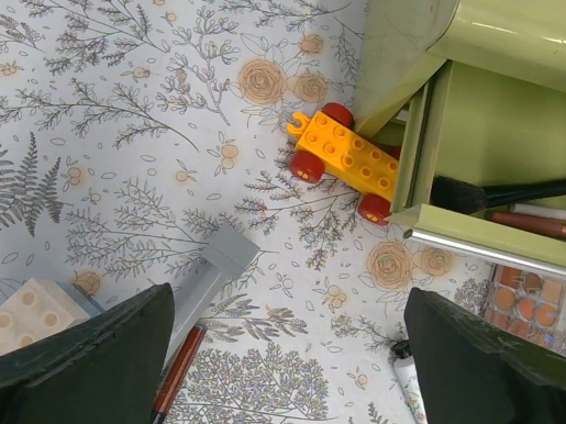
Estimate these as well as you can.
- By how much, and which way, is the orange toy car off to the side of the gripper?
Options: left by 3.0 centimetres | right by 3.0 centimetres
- right by 3.0 centimetres
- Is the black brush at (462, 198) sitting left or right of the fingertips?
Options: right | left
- right
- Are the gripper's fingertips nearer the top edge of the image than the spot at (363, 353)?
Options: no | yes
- yes
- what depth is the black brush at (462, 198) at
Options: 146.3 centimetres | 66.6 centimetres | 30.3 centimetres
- 30.3 centimetres
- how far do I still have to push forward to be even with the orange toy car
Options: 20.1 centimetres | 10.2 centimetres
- 20.1 centimetres
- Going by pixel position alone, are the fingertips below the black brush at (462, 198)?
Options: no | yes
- yes
